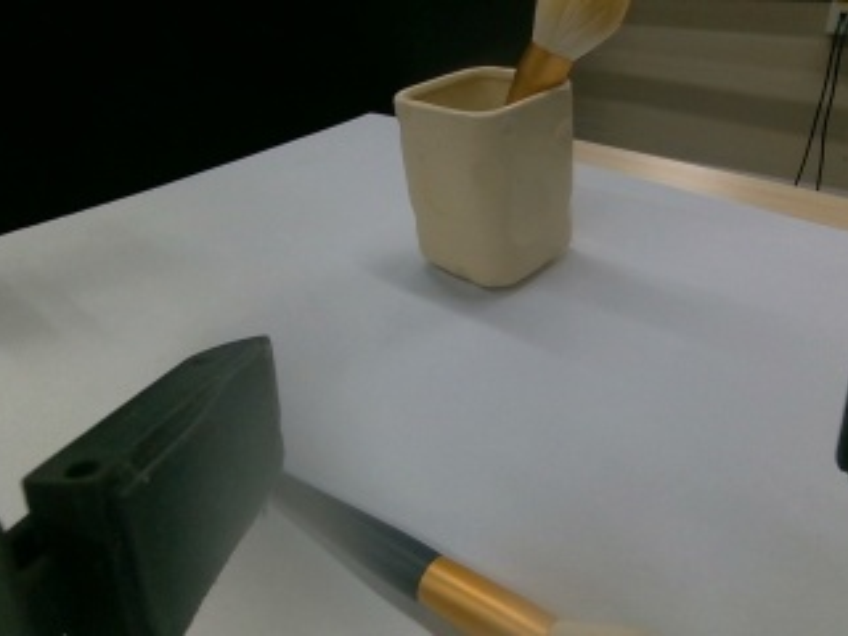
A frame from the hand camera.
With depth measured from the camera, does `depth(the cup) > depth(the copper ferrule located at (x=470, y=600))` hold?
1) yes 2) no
1) yes
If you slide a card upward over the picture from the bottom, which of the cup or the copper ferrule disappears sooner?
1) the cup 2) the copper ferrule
2) the copper ferrule
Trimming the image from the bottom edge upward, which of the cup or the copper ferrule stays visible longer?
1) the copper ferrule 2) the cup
2) the cup
